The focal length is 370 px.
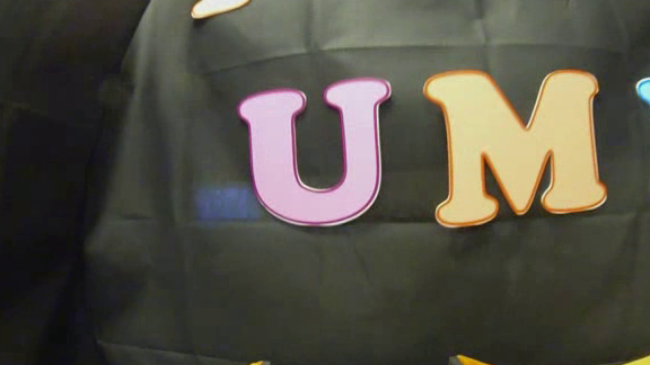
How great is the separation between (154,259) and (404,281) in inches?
20.16

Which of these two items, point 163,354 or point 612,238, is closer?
point 612,238

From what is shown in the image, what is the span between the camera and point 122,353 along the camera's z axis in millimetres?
630

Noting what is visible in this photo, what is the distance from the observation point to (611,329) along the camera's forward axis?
462mm

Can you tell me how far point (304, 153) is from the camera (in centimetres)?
63.9

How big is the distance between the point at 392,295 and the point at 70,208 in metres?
0.656

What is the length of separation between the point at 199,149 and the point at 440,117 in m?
0.474

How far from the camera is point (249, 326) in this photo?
64.0 centimetres

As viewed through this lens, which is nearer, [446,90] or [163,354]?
[446,90]

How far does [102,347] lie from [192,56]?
78.4 cm

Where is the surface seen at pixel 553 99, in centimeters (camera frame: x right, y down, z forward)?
(38.9, -16.8, 50.8)

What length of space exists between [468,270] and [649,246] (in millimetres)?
381

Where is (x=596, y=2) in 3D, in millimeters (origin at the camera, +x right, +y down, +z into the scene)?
(535, -428, 472)

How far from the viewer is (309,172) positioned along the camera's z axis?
0.635m

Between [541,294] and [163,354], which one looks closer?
[541,294]

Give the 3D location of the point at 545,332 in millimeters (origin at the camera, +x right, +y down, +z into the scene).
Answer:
(398, 313, 505)

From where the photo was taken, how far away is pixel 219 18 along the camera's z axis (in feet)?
2.349

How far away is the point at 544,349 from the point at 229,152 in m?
0.748

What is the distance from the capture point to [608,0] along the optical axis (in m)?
0.462

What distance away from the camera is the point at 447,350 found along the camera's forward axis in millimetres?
551

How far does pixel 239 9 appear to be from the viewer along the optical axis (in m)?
0.704
